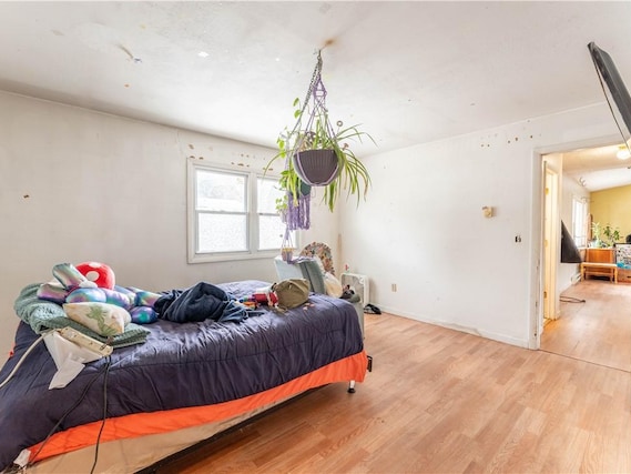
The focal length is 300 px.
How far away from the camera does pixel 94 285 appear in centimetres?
185

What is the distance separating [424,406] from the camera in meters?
2.16

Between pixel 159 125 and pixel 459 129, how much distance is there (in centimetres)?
337

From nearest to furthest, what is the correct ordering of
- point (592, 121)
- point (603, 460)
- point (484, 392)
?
point (603, 460) < point (484, 392) < point (592, 121)

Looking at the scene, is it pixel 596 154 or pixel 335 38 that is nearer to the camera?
pixel 335 38

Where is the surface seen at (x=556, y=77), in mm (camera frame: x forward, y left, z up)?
(2317, -1793, 1196)

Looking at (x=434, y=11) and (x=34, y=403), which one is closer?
(x=34, y=403)

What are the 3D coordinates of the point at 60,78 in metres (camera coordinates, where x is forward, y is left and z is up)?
(2.17, 1.94, 1.21)

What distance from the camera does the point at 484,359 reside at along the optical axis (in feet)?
9.69

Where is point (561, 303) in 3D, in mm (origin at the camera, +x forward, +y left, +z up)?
(5095, -4029, -1092)

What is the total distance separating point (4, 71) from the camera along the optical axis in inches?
80.9

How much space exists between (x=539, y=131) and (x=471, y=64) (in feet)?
5.07

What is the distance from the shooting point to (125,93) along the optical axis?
8.03 ft

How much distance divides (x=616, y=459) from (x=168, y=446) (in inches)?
93.6

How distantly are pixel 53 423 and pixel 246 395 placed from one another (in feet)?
2.72

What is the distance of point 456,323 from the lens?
376 cm

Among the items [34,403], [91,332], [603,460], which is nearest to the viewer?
[34,403]

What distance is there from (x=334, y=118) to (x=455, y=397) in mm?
2690

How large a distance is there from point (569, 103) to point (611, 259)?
6520 mm

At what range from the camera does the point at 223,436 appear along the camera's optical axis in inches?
66.3

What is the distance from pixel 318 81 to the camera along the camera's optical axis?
2.08 meters

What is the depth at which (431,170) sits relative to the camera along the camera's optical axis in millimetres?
3963
